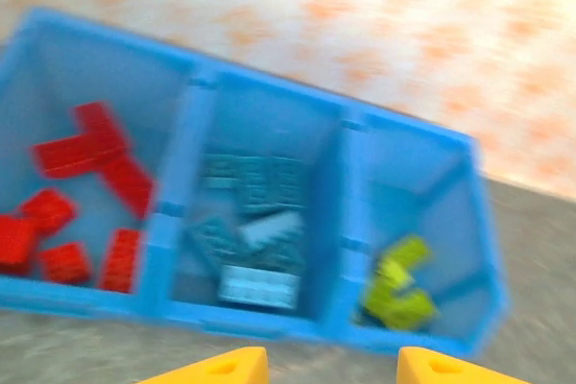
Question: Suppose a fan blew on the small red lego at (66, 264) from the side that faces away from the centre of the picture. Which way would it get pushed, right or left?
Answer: right

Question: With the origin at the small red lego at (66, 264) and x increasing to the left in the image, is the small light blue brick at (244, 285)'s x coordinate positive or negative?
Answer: negative

